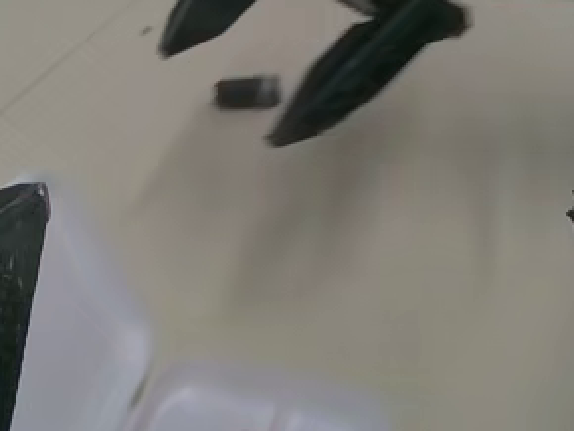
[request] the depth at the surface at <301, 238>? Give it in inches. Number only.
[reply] 14.5
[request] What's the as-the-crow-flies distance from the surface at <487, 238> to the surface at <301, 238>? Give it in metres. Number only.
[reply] 0.088
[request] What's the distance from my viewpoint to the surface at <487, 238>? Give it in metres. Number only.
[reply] 0.374
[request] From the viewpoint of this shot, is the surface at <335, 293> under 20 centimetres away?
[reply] no
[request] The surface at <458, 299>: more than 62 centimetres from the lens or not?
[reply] no
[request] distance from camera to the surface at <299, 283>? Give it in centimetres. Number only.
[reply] 34.6
